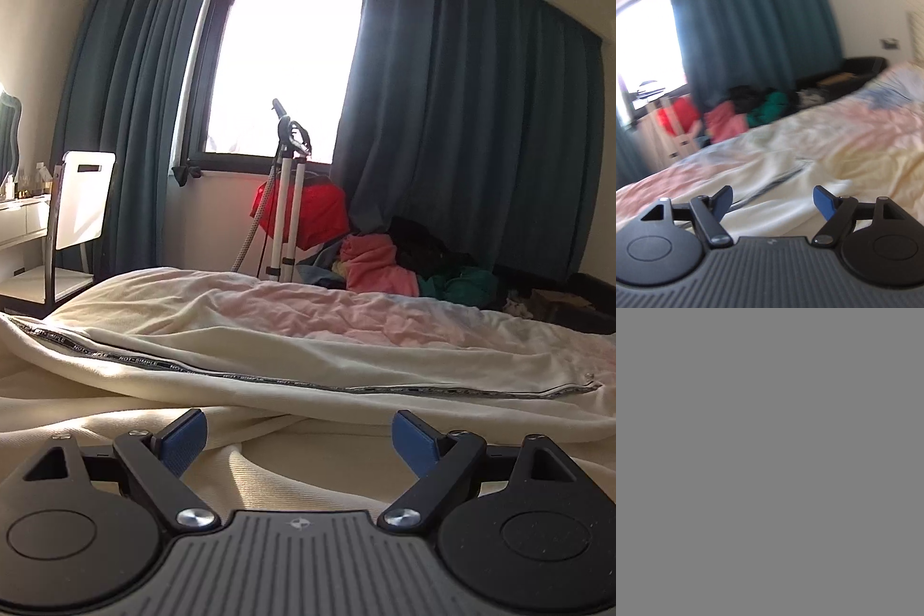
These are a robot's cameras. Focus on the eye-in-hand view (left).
> Could you estimate how far the spot at pixel 157,43 is from the camera?
4.2 feet
> Guess how far the bed @ 392,323 is from the lens.
1.9 feet
> i need the depth for the spot at pixel 291,91
5.1 feet
> Compared with the spot at pixel 226,360, is the spot at pixel 284,29 closer to the camera? Reply YES or NO.
NO
> Say whether the spot at pixel 124,202 is located less than 9 feet from the camera that shot this. Reply YES or NO.
YES
